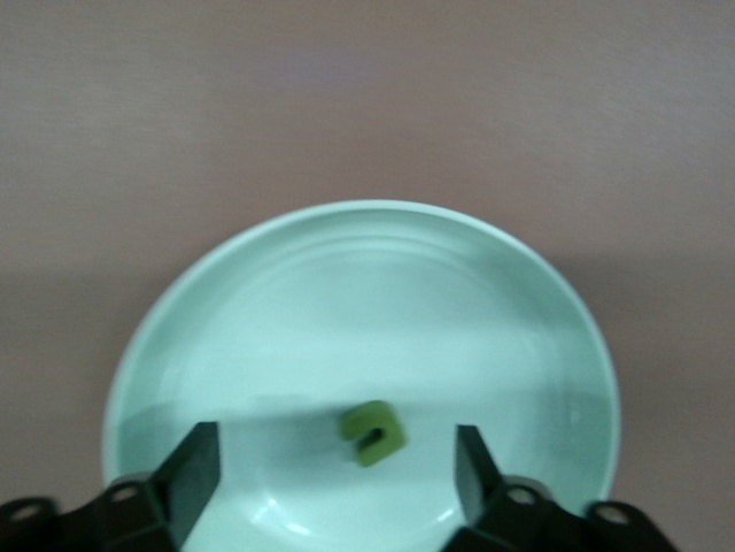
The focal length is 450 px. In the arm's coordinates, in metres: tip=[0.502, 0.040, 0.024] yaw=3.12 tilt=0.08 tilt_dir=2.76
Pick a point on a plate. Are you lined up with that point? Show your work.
Plate: at (335, 307)
Spot straight below the gripper: (339, 410)
Error right in the picture: about 0.000 m
Error up in the picture: about 0.045 m
Picture right, in the arm's axes = (cos(yaw), sin(yaw)) = (cos(3.12), sin(3.12)) = (-1.000, 0.022)
Picture up, in the arm's axes = (-sin(yaw), cos(yaw)) = (-0.022, -1.000)
Move = error right * picture right + error up * picture up = 0.000 * (-1.000, 0.022) + 0.045 * (-0.022, -1.000) = (-0.001, -0.045) m
Goal = tip + move = (0.502, 0.040) + (-0.001, -0.045) = (0.501, -0.005) m
Distance to move = sqrt((-0.001)^2 + (-0.045)^2) = 0.045 m
Lined up (within 0.02 m)? 0.045 >= 0.02, so no
